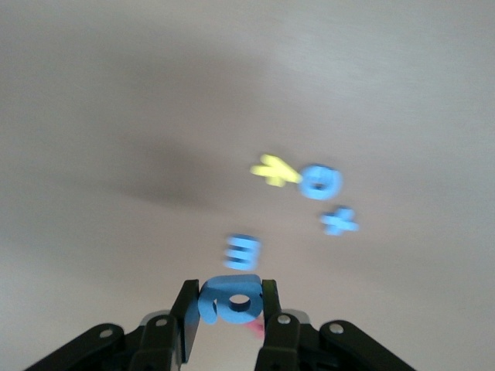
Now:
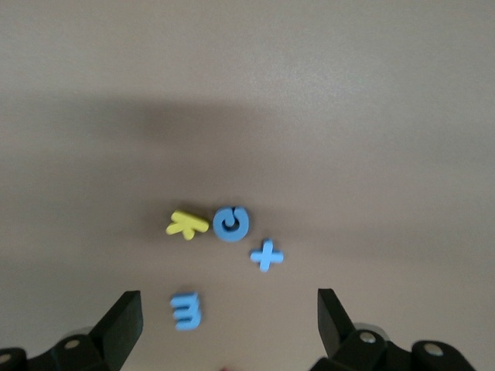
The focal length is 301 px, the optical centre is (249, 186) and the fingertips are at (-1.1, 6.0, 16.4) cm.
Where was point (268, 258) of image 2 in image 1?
[343, 224]
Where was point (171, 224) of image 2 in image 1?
[262, 166]
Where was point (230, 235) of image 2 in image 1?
[313, 193]
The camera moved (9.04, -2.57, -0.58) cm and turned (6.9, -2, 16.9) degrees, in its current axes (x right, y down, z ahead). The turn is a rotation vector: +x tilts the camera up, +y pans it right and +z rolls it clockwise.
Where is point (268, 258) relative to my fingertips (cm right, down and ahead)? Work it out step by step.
Same point in image 1: (343, 224)
Lens distortion: small
Without the rotation = (343, 224) rotated by (-6.9, 2, -16.9) degrees = (369, 230)
Disparity in x = 369 − 268 = 101 px
Pixels from centre = 369 − 249 = 120 px
Depth = (focal length × move right − pixels from centre × move ahead) / disparity = (301 × 9.04 − 120 × (-0.58)) / 101 = (2721.04 − (-69.6)) / 101 = 2790.64 / 101 = 27.6 cm
Right of the camera = (x − centre x) × depth / focal length = (268 − 249) × 27.6 / 301 = 1.7 cm
Down from the camera = (y − centre y) × depth / focal length = (258 − 186) × 27.6 / 301 = 6.6 cm
From the fingertips = (right, down, depth) − fingertips = (1.7, 6.6, 27.6) − (-1.1, 6.0, 16.4) = (2.8, 0.6, 11.2) cm
Would the fingertips close on that exact spot? no
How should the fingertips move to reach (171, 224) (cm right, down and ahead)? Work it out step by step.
Same point in image 1: (262, 166)
Lens distortion: small
Without the rotation = (262, 166) rotated by (-6.9, 2, -16.9) degrees = (271, 197)
Disparity in x = 271 − 171 = 100 px
Pixels from centre = 271 − 249 = 22 px
Depth = (focal length × move right − pixels from centre × move ahead) / disparity = (301 × 9.04 − 22 × (-0.58)) / 100 = (2721.04 − (-12.76)) / 100 = 2733.8 / 100 = 27.3 cm
Right of the camera = (x − centre x) × depth / focal length = (171 − 249) × 27.3 / 301 = -7.1 cm
Down from the camera = (y − centre y) × depth / focal length = (224 − 186) × 27.3 / 301 = 3.4 cm
From the fingertips = (right, down, depth) − fingertips = (-7.1, 3.4, 27.3) − (-1.1, 6.0, 16.4) = (-6.0, -2.6, 10.9) cm
Would the fingertips close on that exact spot? no
